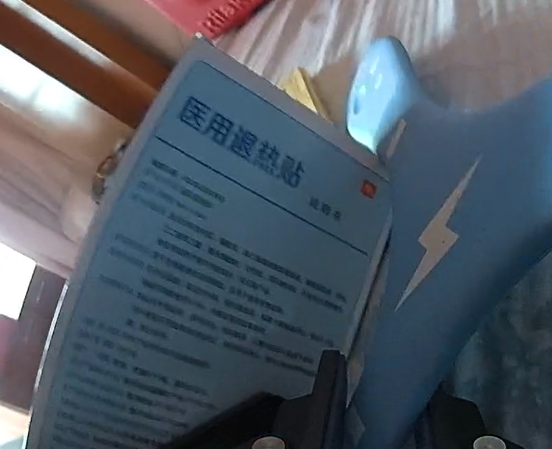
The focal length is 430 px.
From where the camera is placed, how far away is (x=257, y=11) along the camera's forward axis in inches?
20.88

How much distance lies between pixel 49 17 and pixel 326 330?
0.869m

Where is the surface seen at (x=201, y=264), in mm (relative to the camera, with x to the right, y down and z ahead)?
(-21, 11, 117)

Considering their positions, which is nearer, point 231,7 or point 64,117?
point 231,7

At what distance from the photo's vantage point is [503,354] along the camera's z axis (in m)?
0.095

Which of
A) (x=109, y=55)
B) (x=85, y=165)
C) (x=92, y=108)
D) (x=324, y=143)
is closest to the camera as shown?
(x=324, y=143)

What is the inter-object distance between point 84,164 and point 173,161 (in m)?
1.206

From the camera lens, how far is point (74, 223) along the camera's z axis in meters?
1.446

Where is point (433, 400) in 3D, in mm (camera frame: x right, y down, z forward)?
(33, 38, 82)

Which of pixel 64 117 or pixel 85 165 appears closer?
pixel 64 117

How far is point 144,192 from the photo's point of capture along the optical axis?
0.371ft

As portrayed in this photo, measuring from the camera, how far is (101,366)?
10.1 cm

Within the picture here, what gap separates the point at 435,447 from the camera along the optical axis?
0.070 m

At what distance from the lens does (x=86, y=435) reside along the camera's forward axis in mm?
96

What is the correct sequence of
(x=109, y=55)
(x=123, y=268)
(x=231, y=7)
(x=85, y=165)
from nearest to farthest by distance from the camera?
(x=123, y=268), (x=231, y=7), (x=109, y=55), (x=85, y=165)

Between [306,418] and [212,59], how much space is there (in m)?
0.105

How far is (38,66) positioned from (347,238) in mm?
909

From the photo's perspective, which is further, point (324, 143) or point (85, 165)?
point (85, 165)

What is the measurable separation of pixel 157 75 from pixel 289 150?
80.1 cm

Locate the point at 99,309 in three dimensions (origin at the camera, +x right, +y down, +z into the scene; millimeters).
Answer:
(-47, 21, 104)

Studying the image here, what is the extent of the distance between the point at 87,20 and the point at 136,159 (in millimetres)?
834

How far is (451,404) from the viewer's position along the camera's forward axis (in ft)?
0.265

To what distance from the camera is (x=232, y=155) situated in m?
0.125
